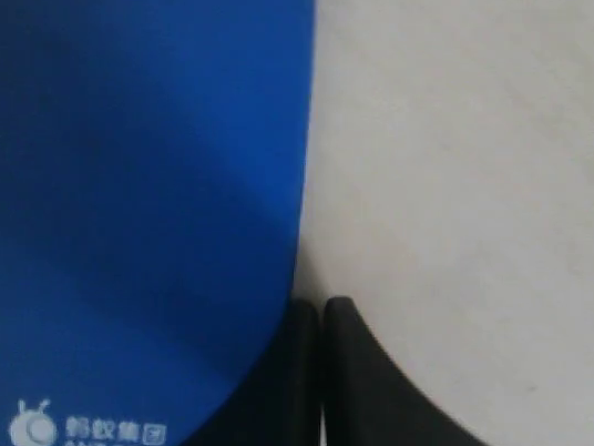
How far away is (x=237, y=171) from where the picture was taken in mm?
107

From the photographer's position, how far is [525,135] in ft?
0.365

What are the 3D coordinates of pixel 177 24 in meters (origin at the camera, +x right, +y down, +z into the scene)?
(-0.022, -0.037, 0.101)

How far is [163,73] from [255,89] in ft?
0.057

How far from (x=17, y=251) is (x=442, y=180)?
3.37 inches

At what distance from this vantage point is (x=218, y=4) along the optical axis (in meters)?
0.100

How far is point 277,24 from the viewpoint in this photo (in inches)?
4.02

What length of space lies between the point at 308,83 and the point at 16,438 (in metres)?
0.093

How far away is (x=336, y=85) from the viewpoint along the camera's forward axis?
0.360ft

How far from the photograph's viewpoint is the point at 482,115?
111mm

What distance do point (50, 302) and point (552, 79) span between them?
0.361 feet

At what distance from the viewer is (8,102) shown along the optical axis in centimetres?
10.3

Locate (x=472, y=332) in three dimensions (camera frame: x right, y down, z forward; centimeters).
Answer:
(3.8, 2.3, 11.8)

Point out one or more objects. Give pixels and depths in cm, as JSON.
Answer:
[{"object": "logo", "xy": [84, 435], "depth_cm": 11.7}]

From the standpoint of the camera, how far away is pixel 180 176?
0.107m
